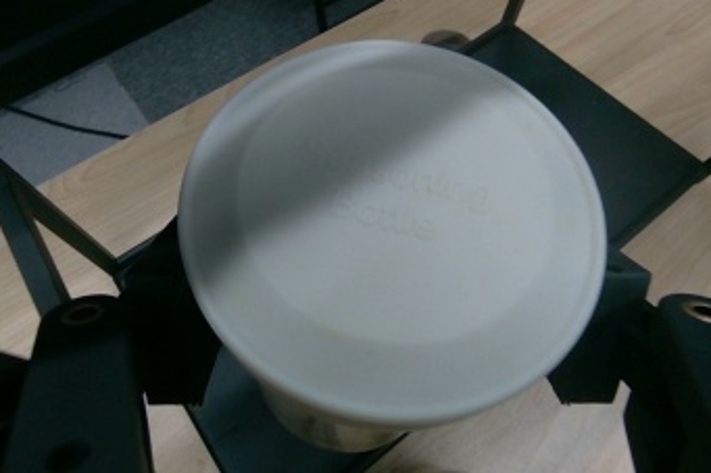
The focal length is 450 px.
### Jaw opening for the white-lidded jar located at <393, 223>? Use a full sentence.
The white-lidded jar located at <393, 223> is approximately 6.9 centimeters in width.

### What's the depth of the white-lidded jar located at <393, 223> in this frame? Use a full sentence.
In this image, the depth of the white-lidded jar located at <393, 223> is roughly 7.3 centimeters.

